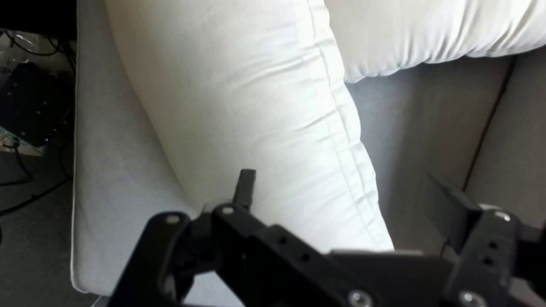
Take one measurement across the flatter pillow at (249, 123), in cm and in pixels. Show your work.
Actual size ~ 18.1 cm
Edge pixels: (164, 149), (349, 95)
Apparent size = sqrt((349 - 164)**2 + (149 - 95)**2) = 193 px
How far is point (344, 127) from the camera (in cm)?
25.5
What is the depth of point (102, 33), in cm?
44.2
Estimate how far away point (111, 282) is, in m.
0.51
